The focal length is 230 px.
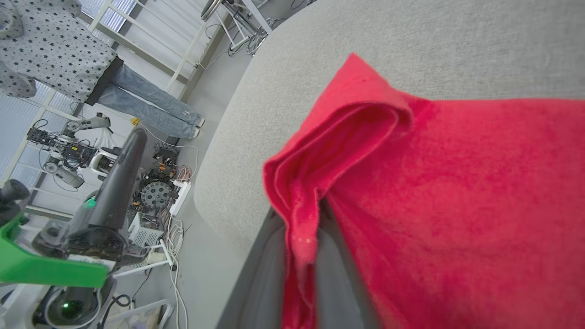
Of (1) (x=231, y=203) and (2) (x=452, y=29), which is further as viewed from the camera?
(1) (x=231, y=203)

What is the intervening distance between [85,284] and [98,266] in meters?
0.016

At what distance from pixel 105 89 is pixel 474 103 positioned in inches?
90.94

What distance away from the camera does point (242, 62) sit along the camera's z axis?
212.8 centimetres

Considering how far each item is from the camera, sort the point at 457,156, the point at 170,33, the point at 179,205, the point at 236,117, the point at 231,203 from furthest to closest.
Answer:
the point at 170,33, the point at 179,205, the point at 236,117, the point at 231,203, the point at 457,156

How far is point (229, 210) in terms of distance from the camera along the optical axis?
0.375m

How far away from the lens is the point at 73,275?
16.2 centimetres

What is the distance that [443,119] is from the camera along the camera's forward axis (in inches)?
6.05

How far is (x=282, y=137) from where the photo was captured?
0.317 m

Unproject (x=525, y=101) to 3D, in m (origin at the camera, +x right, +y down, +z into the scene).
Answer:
(0.142, -0.038, 0.129)

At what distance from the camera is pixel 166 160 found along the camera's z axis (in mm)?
2363

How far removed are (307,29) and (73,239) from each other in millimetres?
430

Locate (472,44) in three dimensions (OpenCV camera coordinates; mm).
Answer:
(144, -95, 172)

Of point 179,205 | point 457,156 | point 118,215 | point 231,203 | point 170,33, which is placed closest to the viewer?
point 457,156

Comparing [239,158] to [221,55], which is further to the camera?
[221,55]

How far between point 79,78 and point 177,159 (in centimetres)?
110.3

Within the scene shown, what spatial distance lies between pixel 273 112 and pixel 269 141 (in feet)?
0.181

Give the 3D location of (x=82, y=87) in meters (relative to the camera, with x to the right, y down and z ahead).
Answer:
(-1.543, -0.564, 1.593)

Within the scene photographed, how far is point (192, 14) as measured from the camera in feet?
9.485

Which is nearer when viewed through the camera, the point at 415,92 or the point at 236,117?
the point at 415,92

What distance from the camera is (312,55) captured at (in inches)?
13.49

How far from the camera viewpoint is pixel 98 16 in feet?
7.616
